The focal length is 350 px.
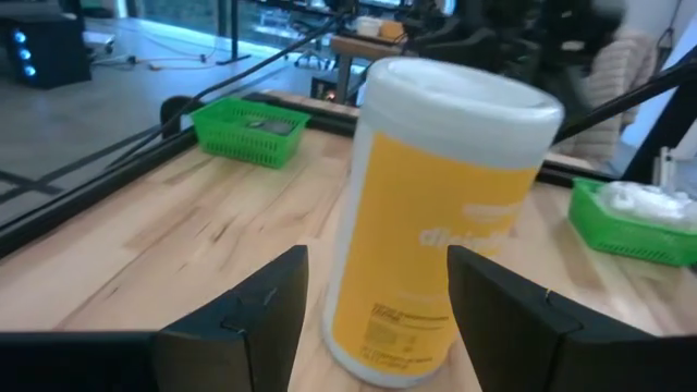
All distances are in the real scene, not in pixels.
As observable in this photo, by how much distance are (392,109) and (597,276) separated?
15.85 inches

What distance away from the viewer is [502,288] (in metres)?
0.076

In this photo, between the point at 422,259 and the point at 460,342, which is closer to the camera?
the point at 422,259

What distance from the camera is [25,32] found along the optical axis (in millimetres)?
2643

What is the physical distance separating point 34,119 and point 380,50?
2.426m

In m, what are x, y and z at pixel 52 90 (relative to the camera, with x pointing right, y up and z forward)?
(-2.436, 0.888, 2.851)

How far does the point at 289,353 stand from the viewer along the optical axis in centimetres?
8.3

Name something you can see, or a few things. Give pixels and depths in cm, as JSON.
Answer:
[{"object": "jar", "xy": [437, 218], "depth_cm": 17.7}]

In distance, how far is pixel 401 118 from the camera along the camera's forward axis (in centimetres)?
16.1

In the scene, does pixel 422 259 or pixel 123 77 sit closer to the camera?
pixel 422 259

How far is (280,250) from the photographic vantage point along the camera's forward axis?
0.372 meters

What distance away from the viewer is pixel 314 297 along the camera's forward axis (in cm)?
32.5

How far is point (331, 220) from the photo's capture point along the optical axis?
43.4cm

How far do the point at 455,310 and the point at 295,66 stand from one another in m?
4.756

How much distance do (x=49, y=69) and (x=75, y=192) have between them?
3459mm

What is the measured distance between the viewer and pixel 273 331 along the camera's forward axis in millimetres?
70

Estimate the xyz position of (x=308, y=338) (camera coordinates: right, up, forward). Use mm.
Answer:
(-34, -113, 287)

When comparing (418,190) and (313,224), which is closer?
(418,190)
